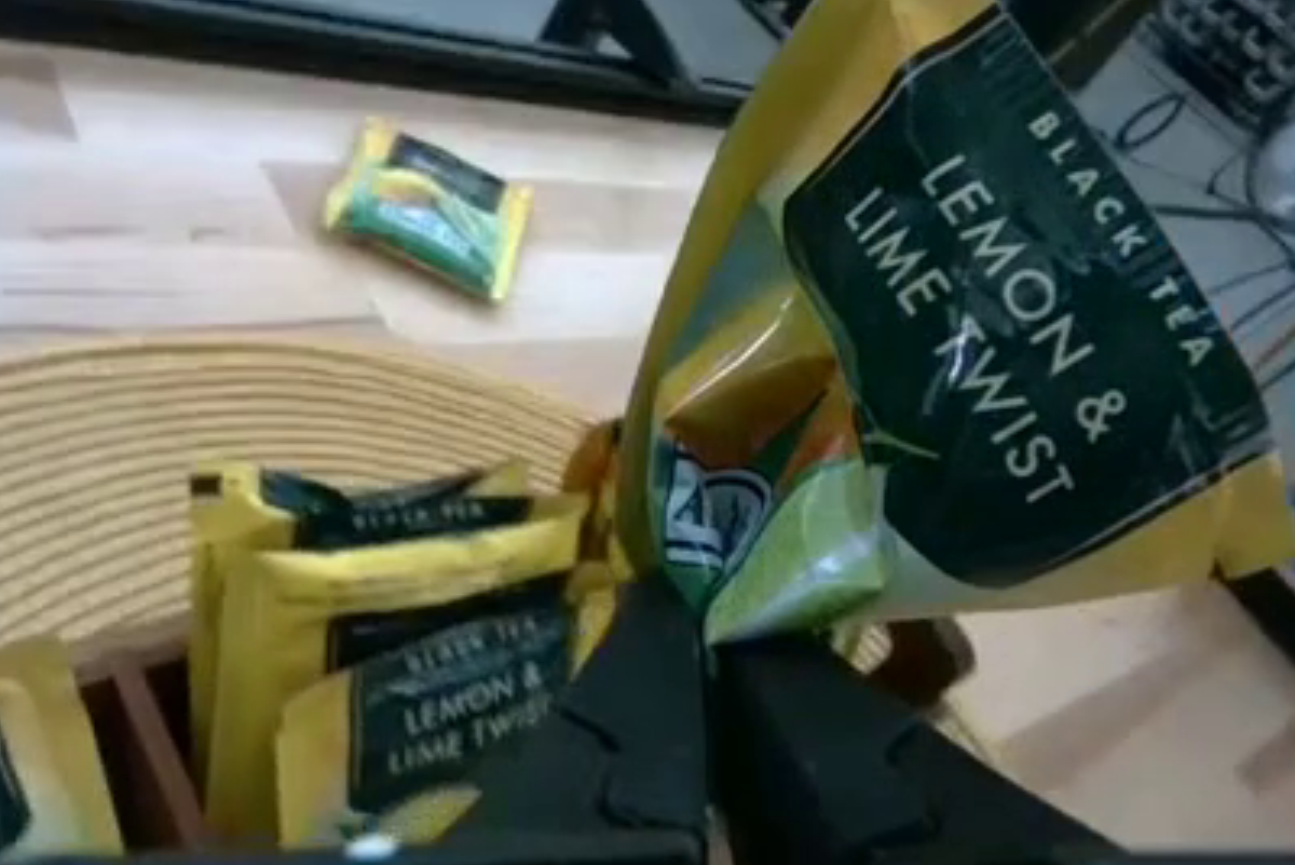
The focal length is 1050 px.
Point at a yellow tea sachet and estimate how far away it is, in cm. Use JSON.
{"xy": [946, 429], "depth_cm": 8.3}
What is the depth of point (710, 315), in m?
0.094
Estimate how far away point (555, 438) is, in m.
0.317
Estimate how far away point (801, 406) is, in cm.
9.0
